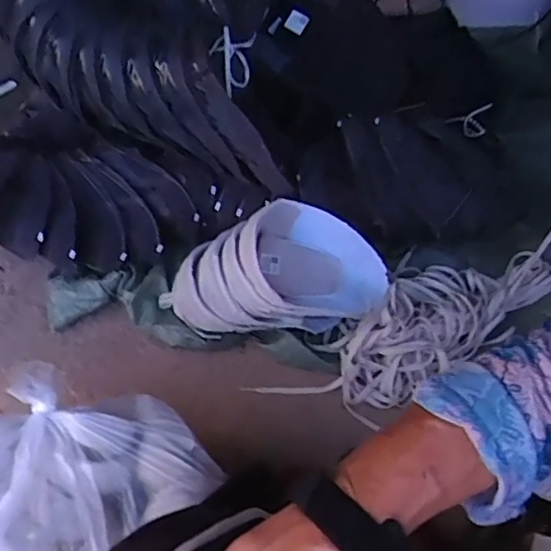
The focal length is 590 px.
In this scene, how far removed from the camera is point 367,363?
0.732 m

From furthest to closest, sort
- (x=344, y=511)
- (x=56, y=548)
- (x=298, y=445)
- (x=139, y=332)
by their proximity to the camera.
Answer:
(x=139, y=332) → (x=298, y=445) → (x=56, y=548) → (x=344, y=511)

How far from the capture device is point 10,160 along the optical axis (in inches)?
31.62

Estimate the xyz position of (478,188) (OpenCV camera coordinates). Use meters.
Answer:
(0.268, -0.115, 0.777)

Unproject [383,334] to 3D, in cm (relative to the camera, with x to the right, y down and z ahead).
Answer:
(12.8, 7.0, 69.7)

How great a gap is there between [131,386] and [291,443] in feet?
0.702

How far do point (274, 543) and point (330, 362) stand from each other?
1.569 ft

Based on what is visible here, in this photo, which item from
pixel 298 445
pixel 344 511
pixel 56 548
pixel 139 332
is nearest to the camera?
pixel 344 511

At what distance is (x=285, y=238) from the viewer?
29.60 inches

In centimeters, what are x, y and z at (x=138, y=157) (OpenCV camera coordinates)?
(-18.6, -16.1, 80.1)

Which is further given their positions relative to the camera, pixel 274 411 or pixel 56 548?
pixel 274 411

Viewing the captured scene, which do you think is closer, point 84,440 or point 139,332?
point 84,440

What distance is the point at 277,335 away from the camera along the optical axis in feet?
2.507

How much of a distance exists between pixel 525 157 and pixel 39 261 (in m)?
0.729

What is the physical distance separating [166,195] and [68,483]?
0.402 m

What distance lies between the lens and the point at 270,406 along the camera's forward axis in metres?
0.740

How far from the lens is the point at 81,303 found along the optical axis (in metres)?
0.783

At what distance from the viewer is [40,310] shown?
0.819 metres

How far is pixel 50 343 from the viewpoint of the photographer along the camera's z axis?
0.772m

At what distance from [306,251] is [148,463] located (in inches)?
13.50

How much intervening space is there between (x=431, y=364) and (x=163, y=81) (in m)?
0.464

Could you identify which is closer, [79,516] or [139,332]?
[79,516]

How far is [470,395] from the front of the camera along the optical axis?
0.301 m
